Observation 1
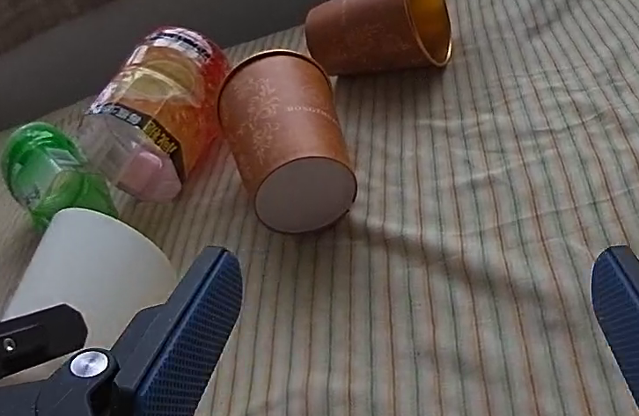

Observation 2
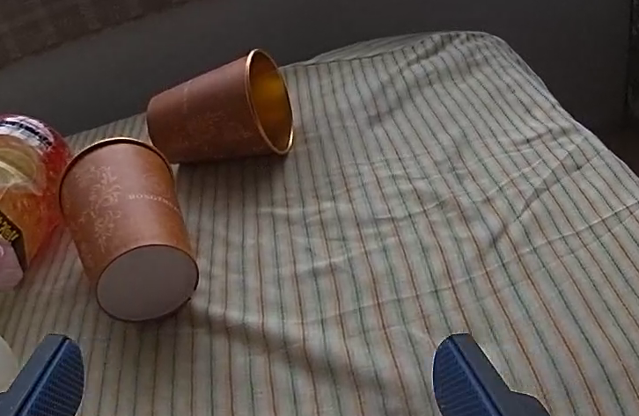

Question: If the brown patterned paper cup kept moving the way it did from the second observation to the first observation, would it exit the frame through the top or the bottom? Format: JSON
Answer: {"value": "the top"}

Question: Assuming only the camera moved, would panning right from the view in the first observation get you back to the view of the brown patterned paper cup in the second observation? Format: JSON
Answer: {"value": "yes"}

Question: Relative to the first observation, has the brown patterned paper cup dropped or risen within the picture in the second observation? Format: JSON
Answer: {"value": "dropped"}

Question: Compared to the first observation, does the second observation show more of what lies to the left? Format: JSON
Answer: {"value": "no"}

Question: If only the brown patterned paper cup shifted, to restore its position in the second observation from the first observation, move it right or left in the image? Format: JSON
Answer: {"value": "left"}

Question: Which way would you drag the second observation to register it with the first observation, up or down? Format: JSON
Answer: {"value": "up"}

